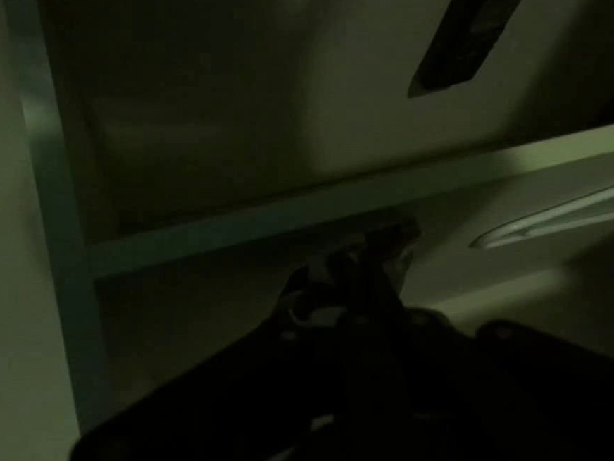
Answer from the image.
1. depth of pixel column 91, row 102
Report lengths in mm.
About 367 millimeters from the camera.
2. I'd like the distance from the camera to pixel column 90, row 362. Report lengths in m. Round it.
It's about 0.17 meters away.
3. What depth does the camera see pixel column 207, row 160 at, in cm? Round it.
About 50 centimeters.
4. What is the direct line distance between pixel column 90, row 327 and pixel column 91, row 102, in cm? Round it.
My estimate is 25 centimeters.
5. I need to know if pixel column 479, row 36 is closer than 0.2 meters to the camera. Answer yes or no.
no
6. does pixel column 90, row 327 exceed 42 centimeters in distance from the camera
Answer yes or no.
no
